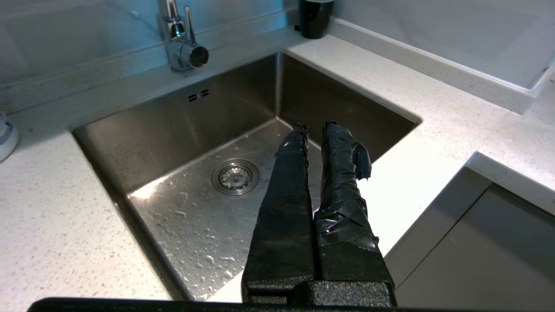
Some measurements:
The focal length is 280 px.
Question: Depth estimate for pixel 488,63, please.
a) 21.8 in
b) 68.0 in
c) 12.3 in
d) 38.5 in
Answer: a) 21.8 in

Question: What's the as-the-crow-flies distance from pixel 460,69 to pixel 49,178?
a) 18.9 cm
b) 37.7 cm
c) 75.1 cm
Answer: c) 75.1 cm

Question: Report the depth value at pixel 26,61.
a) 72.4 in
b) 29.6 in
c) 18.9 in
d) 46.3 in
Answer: c) 18.9 in

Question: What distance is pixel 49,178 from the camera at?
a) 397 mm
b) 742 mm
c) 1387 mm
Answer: a) 397 mm

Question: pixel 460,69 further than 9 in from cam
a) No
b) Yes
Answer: b) Yes

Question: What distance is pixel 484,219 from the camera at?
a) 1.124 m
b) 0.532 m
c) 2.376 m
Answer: b) 0.532 m

